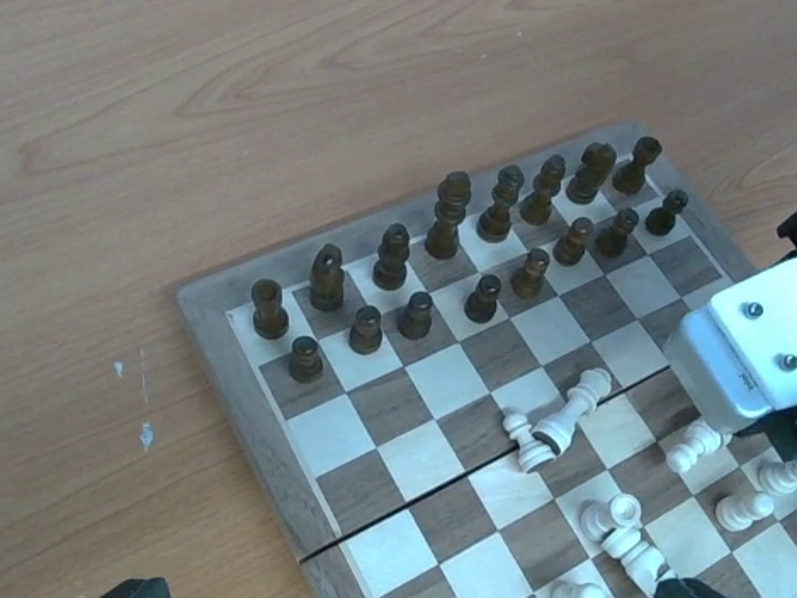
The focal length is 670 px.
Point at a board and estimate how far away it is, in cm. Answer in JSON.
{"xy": [432, 547], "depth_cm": 28.6}
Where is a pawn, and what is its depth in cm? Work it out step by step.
Pixel: (661, 220)
Opposite edges: (652, 233), (681, 191)
Apparent span = sqrt((681 - 652)**2 + (233 - 191)**2) = 51 px
True span ~ 2.7 cm
Depth = focal length * true span / apparent span = 670 * 2.7 / 51 = 35.5 cm
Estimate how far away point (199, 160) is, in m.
0.380
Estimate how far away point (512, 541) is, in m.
0.291
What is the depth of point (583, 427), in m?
0.316
